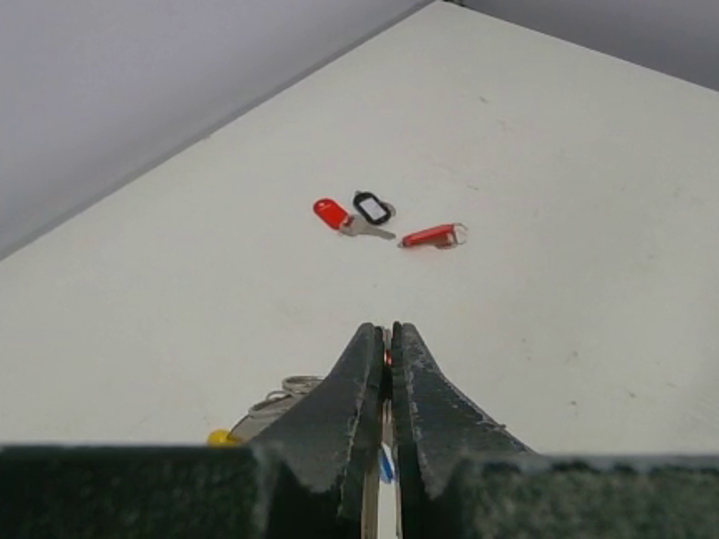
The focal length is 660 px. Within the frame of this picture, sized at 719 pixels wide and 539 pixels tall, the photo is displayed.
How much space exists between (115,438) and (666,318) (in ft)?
1.395

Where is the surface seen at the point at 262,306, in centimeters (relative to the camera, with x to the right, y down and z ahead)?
(-8.1, 3.1, 55.3)

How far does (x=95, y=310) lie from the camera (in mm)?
572

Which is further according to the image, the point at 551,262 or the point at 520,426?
the point at 551,262

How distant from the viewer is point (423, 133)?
692 millimetres

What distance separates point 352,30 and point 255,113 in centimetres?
20.1

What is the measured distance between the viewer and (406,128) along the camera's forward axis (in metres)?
0.702

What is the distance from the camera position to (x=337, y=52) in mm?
841

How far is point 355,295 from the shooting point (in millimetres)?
550

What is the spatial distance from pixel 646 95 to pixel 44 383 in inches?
25.68

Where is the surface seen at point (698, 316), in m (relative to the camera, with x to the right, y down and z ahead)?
(0.264, 0.037, 0.495)

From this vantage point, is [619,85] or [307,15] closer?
[619,85]

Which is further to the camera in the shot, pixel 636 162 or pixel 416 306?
pixel 636 162

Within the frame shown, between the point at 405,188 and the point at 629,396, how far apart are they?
287mm

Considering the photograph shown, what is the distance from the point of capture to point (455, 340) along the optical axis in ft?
1.665

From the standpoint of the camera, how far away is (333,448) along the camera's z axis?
0.078 meters

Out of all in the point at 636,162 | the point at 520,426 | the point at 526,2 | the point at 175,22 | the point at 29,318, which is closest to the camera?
the point at 520,426

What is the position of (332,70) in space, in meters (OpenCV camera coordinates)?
(-0.033, -0.244, 0.799)

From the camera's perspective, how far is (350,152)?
2.240 feet

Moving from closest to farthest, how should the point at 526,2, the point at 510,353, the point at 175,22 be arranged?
the point at 510,353
the point at 175,22
the point at 526,2

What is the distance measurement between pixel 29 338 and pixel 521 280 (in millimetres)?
415

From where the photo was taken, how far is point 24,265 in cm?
62.1

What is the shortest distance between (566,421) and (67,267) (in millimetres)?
457
